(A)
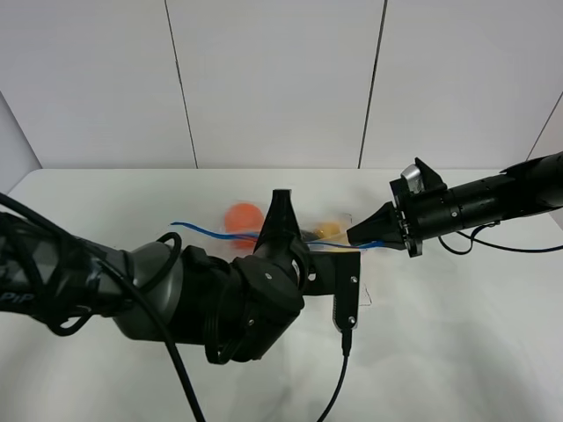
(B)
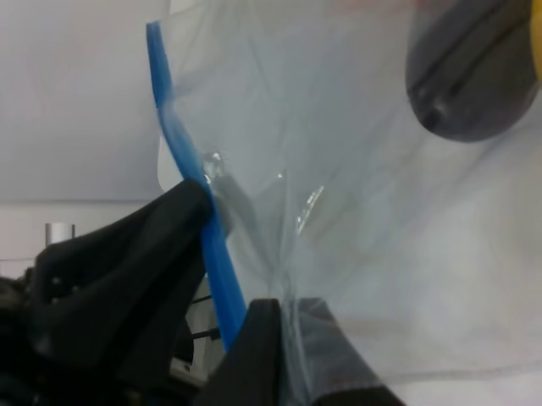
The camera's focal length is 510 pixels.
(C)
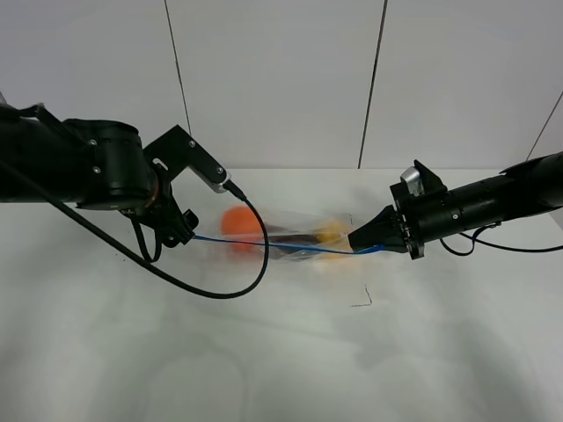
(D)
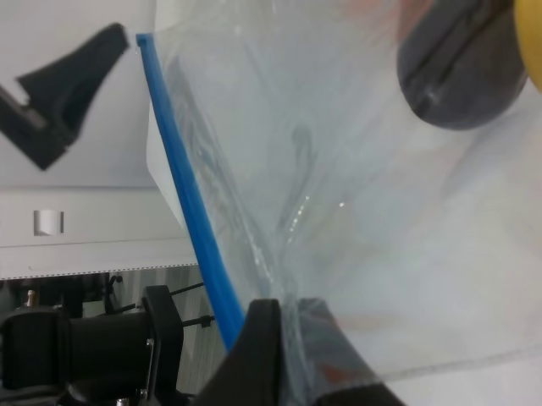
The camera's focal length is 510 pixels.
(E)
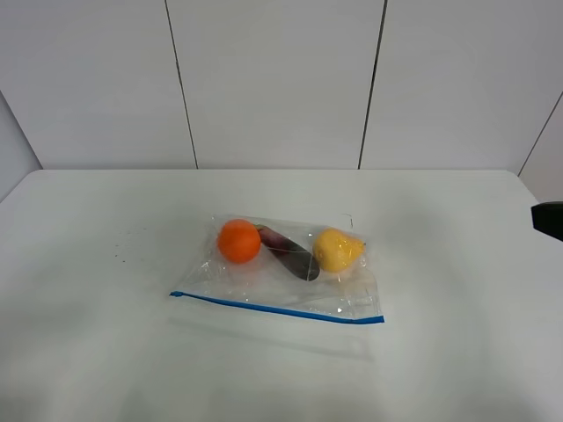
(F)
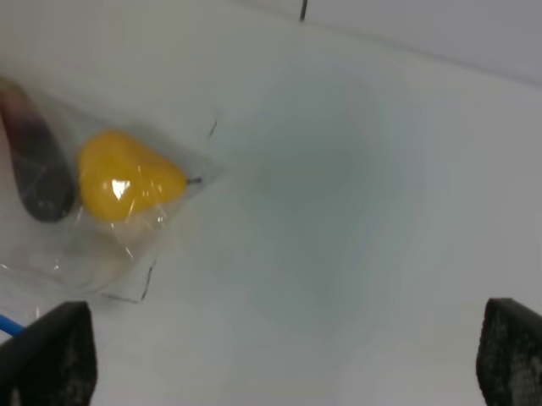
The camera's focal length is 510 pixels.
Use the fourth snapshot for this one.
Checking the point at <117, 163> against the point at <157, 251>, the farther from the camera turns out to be the point at <157, 251>.
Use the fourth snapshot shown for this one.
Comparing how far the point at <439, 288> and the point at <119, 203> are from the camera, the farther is the point at <119, 203>.
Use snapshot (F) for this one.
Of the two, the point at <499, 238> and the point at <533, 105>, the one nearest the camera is the point at <499, 238>.
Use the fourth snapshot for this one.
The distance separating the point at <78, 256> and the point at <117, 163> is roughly seventy-one centimetres.
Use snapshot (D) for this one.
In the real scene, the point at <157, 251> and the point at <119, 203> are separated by twenty centimetres, point to point.
